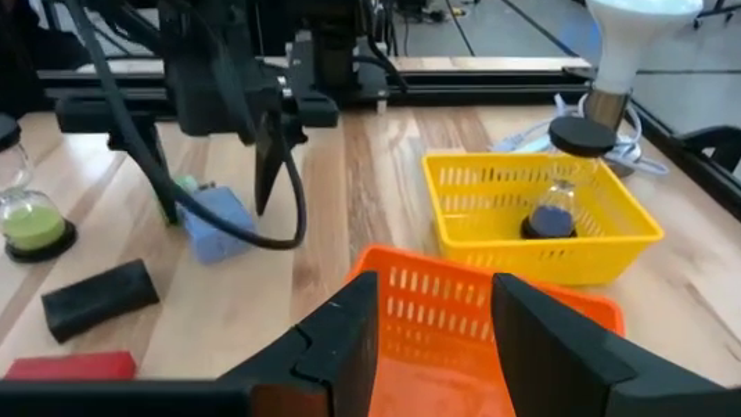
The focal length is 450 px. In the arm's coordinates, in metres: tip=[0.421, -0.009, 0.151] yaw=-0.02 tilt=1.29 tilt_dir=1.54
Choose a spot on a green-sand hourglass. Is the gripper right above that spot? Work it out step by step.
Green-sand hourglass: pixel (25, 219)
Spot straight below the gripper: below the image
Error right in the image ~ -0.275 m
Error up in the image ~ 0.183 m
Image right, in the arm's axes = (cos(yaw), sin(yaw)) = (cos(-0.02), sin(-0.02)) = (1.000, -0.020)
Image up, in the arm's axes = (-sin(yaw), cos(yaw)) = (0.020, 1.000)
Move = error right * image right + error up * image up = -0.275 * (1.000, -0.020) + 0.183 * (0.020, 1.000) = (-0.271, 0.189) m
New position = tip + move = (0.421, -0.009) + (-0.271, 0.189) = (0.150, 0.180) m
Distance to move = sqrt((-0.271)**2 + 0.189**2) = 0.330 m
Lined up (within 0.02 m)? 0.330 >= 0.02, so no
